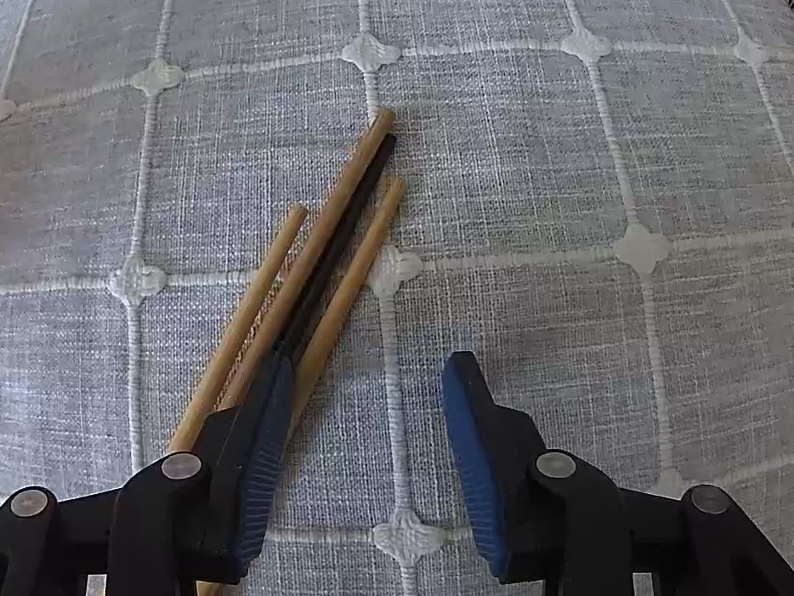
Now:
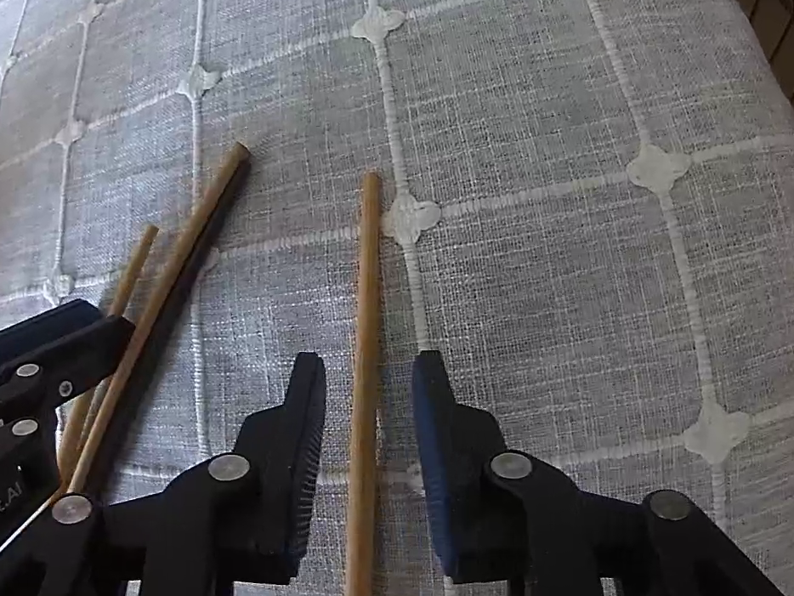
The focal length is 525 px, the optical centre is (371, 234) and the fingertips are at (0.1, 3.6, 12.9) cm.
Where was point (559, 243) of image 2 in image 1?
[755, 284]
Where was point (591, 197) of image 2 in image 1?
[773, 247]
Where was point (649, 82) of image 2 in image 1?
out of view
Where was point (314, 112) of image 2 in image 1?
[529, 121]
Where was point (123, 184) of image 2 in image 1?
[255, 156]
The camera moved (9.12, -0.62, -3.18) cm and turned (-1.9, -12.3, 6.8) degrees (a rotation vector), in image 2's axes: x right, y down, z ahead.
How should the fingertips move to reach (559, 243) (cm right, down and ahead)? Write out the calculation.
In image 1: (755, 284)
Lens distortion: too large to triangulate
Depth ≈ 13.0 cm
Right of the camera ≈ 4.9 cm
Down from the camera ≈ 0.2 cm
From the fingertips = (right, down, depth) - fingertips = (4.9, 0.2, 13.0) - (0.1, 3.6, 12.9) = (4.8, -3.4, 0.1) cm
Between the fingers? no
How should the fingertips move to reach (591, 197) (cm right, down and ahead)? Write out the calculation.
In image 1: (773, 247)
Lens distortion: too large to triangulate
Depth ≈ 13.0 cm
Right of the camera ≈ 5.8 cm
Down from the camera ≈ -1.0 cm
From the fingertips = (right, down, depth) - fingertips = (5.8, -1.0, 13.0) - (0.1, 3.6, 12.9) = (5.7, -4.6, 0.1) cm
Between the fingers? no
